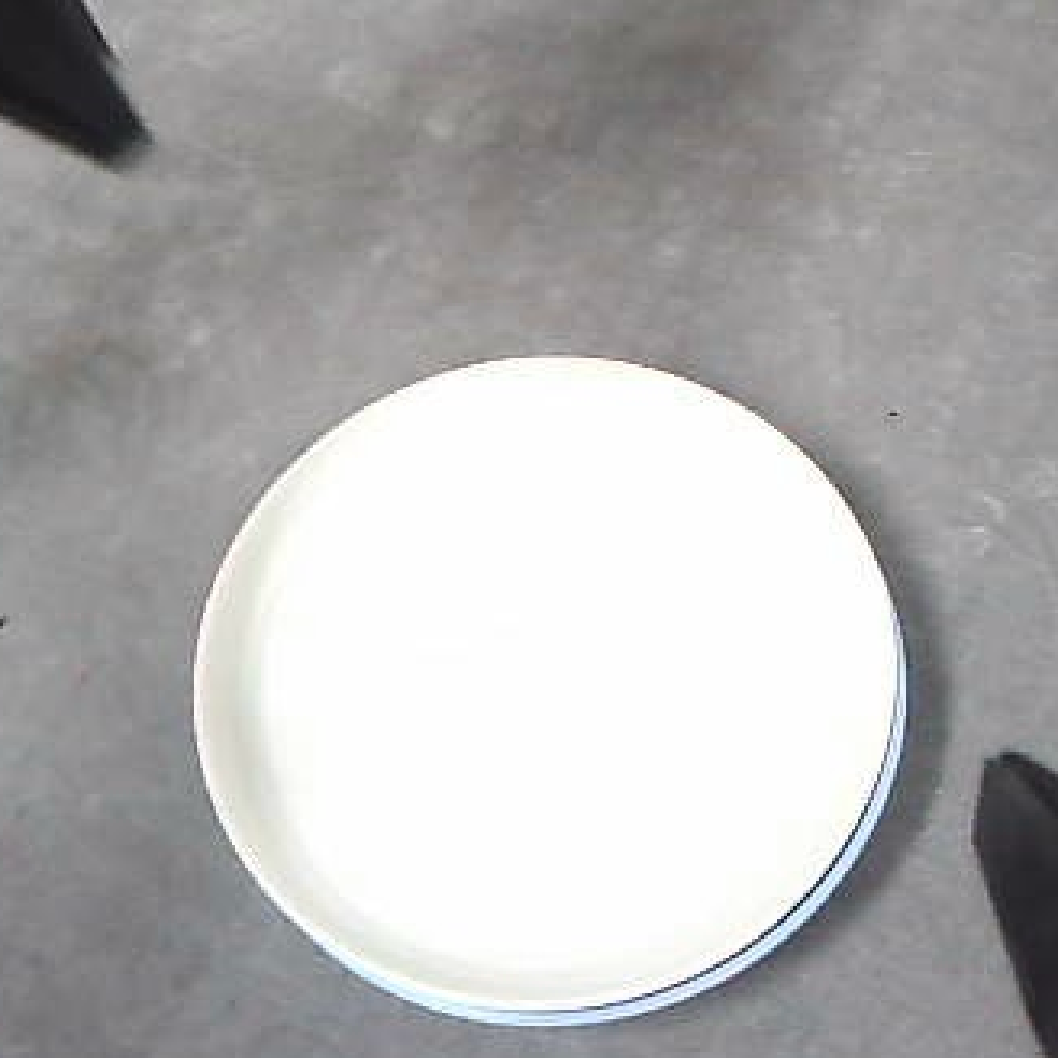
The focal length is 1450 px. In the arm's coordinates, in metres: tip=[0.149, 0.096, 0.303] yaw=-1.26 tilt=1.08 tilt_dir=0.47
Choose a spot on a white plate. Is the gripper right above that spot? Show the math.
White plate: pixel (549, 666)
Where the gripper would land: below the image
Offset right in the image ≈ -0.041 m
Offset up in the image ≈ 0.178 m
Image right, in the arm's axes = (cos(yaw), sin(yaw)) = (cos(-1.26), sin(-1.26)) = (0.306, -0.952)
Image up, in the arm's axes = (-sin(yaw), cos(yaw)) = (0.952, 0.306)
Move = offset right · image right + offset up · image up = -0.041 · (0.306, -0.952) + 0.178 · (0.952, 0.306) = (0.157, 0.093) m
New position = tip + move = (0.149, 0.096) + (0.157, 0.093) = (0.306, 0.189) m
Distance to move = √(0.157² + 0.093²) = 0.182 m
Lined up (within 0.02 m)? 0.182 ≥ 0.02, so no
